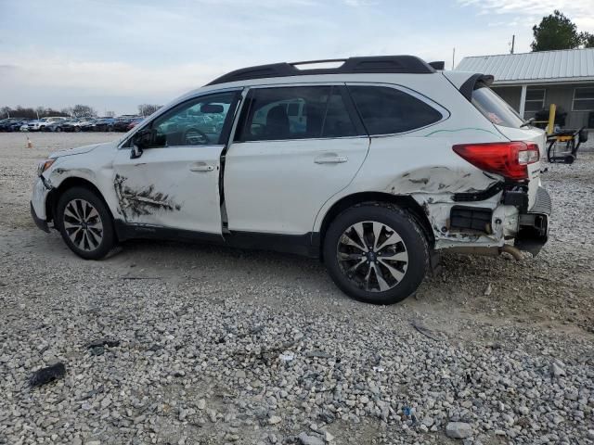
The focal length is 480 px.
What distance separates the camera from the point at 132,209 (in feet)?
15.7

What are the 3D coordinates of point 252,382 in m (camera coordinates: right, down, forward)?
(-0.27, 0.98, 2.94)

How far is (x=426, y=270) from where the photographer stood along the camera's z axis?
3707mm

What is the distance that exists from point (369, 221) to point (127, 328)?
6.67 ft

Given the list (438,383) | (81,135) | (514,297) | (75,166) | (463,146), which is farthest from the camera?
(81,135)

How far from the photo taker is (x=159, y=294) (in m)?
4.27

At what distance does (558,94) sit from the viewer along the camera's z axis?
24062 millimetres

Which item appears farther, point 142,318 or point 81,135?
point 81,135

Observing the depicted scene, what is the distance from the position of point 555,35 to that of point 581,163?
31.3m

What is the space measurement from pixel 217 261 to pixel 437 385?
9.25ft

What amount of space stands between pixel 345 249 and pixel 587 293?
2113mm

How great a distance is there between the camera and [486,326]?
11.7ft

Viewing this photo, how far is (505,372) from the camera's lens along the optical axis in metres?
2.96

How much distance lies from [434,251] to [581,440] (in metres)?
1.69

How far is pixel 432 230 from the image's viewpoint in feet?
12.0

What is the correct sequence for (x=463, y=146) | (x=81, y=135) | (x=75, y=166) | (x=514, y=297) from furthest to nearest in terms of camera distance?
(x=81, y=135), (x=75, y=166), (x=514, y=297), (x=463, y=146)

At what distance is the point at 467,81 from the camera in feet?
11.9

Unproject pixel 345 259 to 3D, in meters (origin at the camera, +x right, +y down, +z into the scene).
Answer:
(0.40, 0.30, 3.92)

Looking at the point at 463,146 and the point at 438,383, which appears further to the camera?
the point at 463,146

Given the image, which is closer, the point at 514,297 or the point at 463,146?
the point at 463,146

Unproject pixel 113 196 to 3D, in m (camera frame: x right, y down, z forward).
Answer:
(-1.86, -0.27, 4.85)

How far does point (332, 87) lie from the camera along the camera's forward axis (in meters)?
3.94

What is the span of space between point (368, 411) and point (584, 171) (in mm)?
11002
